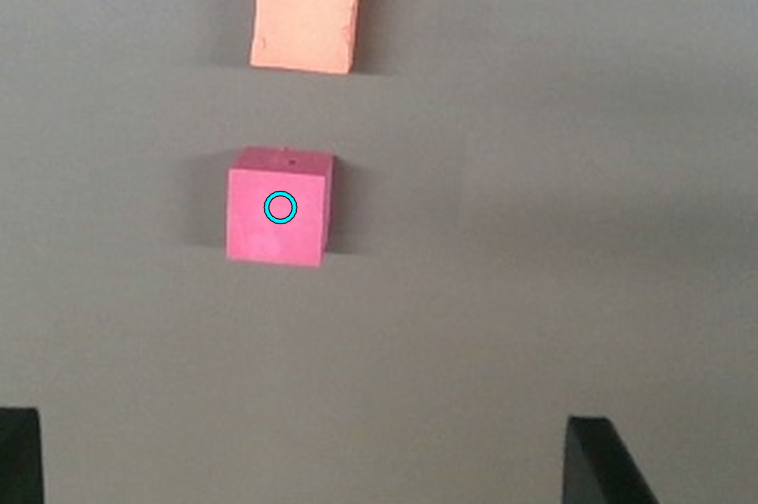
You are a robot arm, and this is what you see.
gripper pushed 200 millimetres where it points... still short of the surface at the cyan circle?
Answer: yes
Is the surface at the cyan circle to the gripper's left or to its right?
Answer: That's left.
